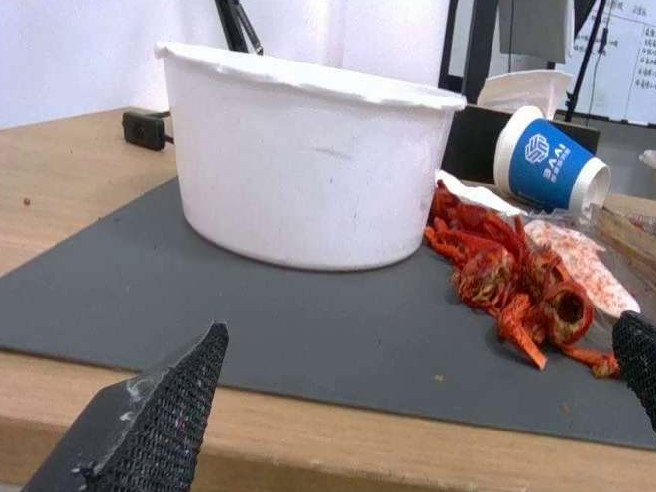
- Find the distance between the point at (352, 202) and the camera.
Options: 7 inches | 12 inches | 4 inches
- 12 inches
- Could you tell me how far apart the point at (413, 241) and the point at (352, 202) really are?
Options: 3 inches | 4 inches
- 3 inches
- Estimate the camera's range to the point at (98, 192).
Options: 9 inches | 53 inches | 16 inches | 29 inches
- 16 inches
